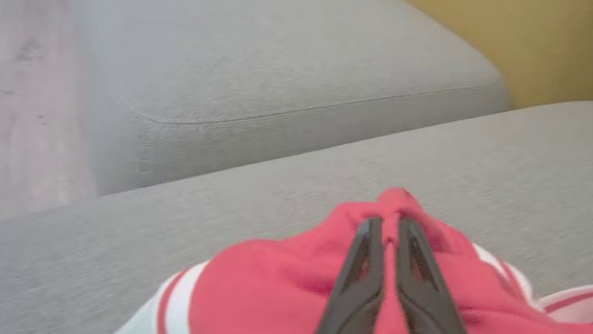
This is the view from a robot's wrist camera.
Input: Depth reading at the surface at x=490, y=229?
A) 42.9 cm
B) 26.1 cm
C) 70.7 cm
Output: B
Input: Depth of the surface at x=368, y=254 from the viewer?
A) 15.4 cm
B) 9.0 cm
Output: B
Input: Quick one: depth of the surface at x=343, y=316?
A) 12.1 cm
B) 7.0 cm
C) 4.1 cm
D) 20.8 cm
Output: B
Input: For this image, determine the depth of the surface at x=402, y=68.
A) 193.5 cm
B) 54.6 cm
C) 102.8 cm
Output: B
Input: please estimate depth for the surface at x=534, y=217
A) 27.4 cm
B) 53.0 cm
Output: A
Input: Quick one: depth of the surface at x=38, y=148?
A) 211.4 cm
B) 140.6 cm
C) 317.7 cm
D) 93.6 cm
Output: D
